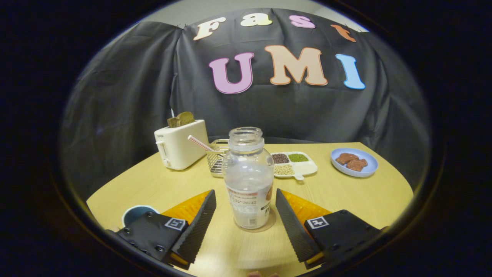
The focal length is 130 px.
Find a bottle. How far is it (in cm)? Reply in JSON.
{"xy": [249, 181], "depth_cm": 12.1}
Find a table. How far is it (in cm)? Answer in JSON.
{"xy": [346, 196], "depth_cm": 20.0}
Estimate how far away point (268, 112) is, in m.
0.697
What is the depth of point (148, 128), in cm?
67.4
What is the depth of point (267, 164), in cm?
12.8
